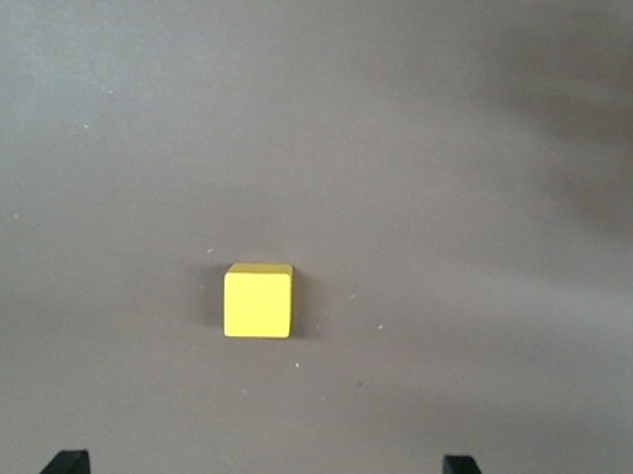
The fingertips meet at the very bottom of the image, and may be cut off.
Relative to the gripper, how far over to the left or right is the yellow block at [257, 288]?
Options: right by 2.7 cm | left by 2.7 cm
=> left by 2.7 cm
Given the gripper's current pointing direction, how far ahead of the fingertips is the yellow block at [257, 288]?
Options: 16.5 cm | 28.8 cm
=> 28.8 cm
